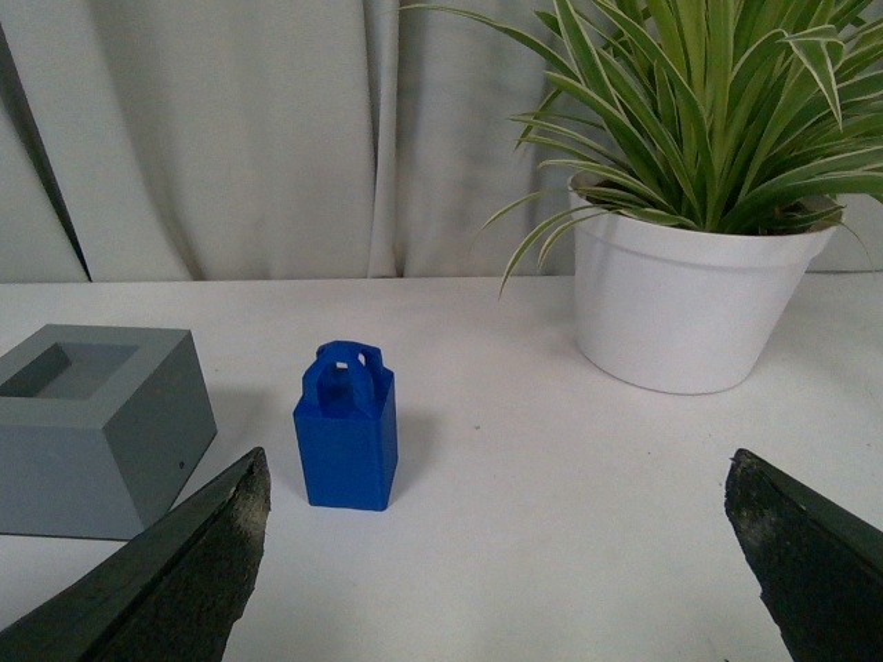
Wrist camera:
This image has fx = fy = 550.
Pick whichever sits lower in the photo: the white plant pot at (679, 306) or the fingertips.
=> The fingertips
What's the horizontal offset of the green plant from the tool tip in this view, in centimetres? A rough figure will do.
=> Right by 17 cm
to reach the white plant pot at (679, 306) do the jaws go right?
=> Yes
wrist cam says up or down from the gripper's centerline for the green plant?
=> Up
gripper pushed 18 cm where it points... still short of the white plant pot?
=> Yes
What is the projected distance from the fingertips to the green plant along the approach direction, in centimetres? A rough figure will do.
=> 28 cm
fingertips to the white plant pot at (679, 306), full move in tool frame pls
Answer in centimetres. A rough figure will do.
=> Right by 15 cm, down by 10 cm and forward by 26 cm
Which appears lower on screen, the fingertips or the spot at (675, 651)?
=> The spot at (675, 651)
